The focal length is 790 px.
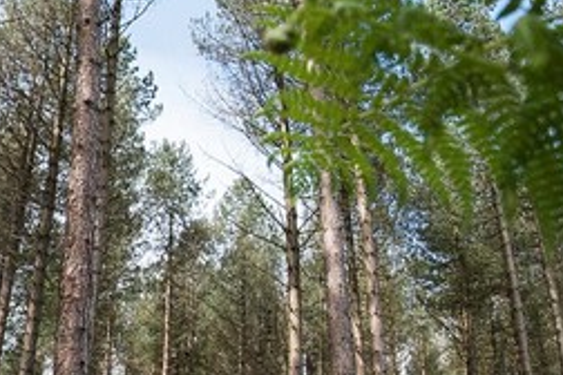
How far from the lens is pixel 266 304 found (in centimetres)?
3108

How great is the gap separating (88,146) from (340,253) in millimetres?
4982

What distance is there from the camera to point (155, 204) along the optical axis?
2814 centimetres

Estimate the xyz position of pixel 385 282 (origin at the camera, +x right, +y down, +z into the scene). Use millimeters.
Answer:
(3394, 3224, 27016)

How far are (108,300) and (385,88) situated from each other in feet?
88.9

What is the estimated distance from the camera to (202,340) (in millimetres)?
32316

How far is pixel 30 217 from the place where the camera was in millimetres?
22609

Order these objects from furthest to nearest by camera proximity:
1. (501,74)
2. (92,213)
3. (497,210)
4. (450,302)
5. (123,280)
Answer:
(123,280) → (450,302) → (497,210) → (92,213) → (501,74)

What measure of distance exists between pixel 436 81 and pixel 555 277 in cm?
2143

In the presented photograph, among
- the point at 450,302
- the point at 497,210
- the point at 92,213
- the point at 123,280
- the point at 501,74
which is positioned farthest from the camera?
the point at 123,280

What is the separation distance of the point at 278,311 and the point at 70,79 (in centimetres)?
1562

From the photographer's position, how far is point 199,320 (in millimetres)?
31781

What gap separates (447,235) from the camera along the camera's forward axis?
2309 centimetres

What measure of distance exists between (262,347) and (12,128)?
50.4ft

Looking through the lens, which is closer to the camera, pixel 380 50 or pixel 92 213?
pixel 380 50

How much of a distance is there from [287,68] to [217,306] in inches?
1216

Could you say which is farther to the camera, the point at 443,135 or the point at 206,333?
the point at 206,333

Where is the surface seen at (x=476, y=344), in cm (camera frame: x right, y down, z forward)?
(660, 546, 2796)

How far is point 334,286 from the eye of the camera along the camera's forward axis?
12.5 m

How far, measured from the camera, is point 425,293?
26.2m

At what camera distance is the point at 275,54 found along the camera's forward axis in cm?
145

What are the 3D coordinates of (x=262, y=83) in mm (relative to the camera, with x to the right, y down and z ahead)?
(-453, -2152, 17085)

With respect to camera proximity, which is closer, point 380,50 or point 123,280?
point 380,50
